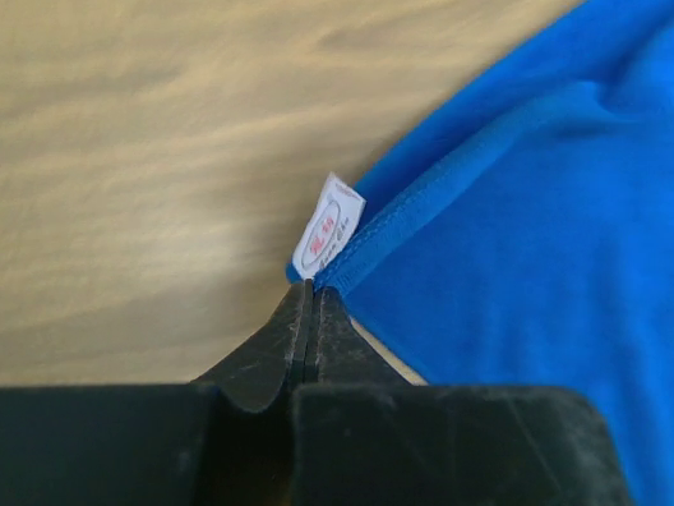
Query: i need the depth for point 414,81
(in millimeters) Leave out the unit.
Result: 189
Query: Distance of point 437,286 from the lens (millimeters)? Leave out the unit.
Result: 188
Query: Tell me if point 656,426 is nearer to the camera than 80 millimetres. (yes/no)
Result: no
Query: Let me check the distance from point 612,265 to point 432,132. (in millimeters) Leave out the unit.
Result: 88
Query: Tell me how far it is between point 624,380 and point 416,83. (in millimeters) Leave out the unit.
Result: 142
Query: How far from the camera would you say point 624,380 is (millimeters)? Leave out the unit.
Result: 197
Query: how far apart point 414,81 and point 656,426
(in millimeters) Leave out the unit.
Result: 166
